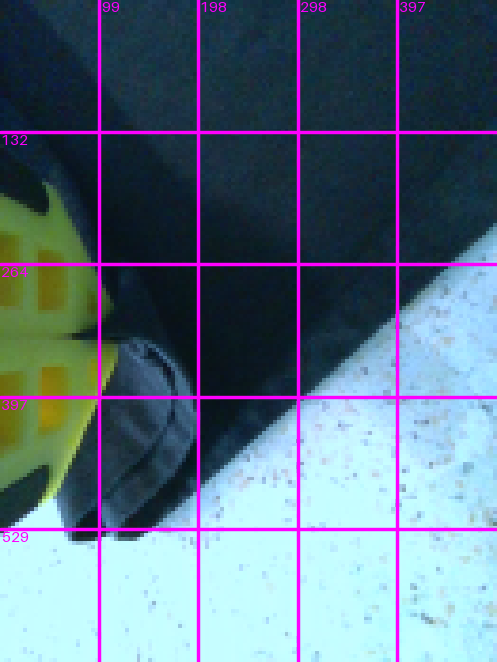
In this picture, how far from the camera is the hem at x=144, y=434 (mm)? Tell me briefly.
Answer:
The estimated depth of the hem at x=144, y=434 from the camera is 138 millimeters.
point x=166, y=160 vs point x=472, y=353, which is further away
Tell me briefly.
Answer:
In this photo, of point x=166, y=160 and point x=472, y=353, the more distant one is point x=166, y=160.
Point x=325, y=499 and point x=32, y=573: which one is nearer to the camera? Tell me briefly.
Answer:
Checking point x=325, y=499 against point x=32, y=573, the one with less depth is point x=325, y=499.
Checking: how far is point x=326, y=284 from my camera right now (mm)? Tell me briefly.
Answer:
Point x=326, y=284 lies at roughly 132 millimeters from the camera.
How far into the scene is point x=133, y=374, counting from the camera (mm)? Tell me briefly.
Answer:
Measured from the camera, point x=133, y=374 is 139 millimeters away.
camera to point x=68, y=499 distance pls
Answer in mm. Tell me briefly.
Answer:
The range from the camera to point x=68, y=499 is 143 millimeters.
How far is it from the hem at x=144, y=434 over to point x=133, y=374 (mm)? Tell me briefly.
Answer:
The segment joining the hem at x=144, y=434 and point x=133, y=374 has a length of 21 millimeters.
